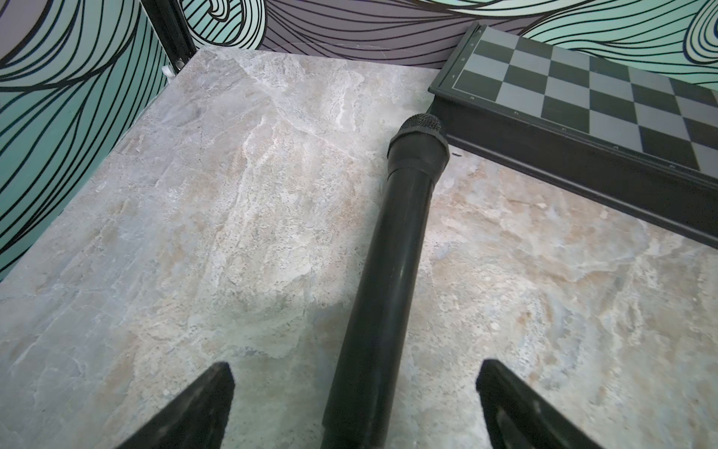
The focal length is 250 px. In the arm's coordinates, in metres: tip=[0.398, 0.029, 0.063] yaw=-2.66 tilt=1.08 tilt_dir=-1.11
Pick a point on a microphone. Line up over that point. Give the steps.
Microphone: at (392, 241)
Where the gripper would land: (352, 381)
Gap right in the picture ≈ 0.025 m
Gap up in the picture ≈ 0.071 m
Picture right, in the arm's axes = (cos(yaw), sin(yaw)) = (cos(-2.66), sin(-2.66)) = (-0.886, -0.463)
Picture up, in the arm's axes = (-sin(yaw), cos(yaw)) = (0.463, -0.886)
Move = gap right × picture right + gap up × picture up = 0.025 × (-0.886, -0.463) + 0.071 × (0.463, -0.886) = (0.011, -0.074) m
Target = tip + move = (0.398, 0.029) + (0.011, -0.074) = (0.409, -0.045) m
Length of the move = √(0.011² + (-0.074)²) = 0.075 m
Already lined up (within 0.02 m)? 0.075 ≥ 0.02, so no
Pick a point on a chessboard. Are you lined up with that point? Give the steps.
Chessboard: at (583, 97)
Where the gripper would land: (352, 381)
Gap right in the picture ≈ 0.223 m
Gap up in the picture ≈ 0.222 m
Picture right, in the arm's axes = (cos(yaw), sin(yaw)) = (cos(-2.66), sin(-2.66)) = (-0.886, -0.463)
Picture up, in the arm's axes = (-sin(yaw), cos(yaw)) = (0.463, -0.886)
Move = gap right × picture right + gap up × picture up = 0.223 × (-0.886, -0.463) + 0.222 × (0.463, -0.886) = (-0.095, -0.300) m
Target = tip + move = (0.398, 0.029) + (-0.095, -0.300) = (0.303, -0.271) m
Length of the move = √((-0.095)² + (-0.300)²) = 0.315 m
Lined up (within 0.02 m)? 0.315 ≥ 0.02, so no
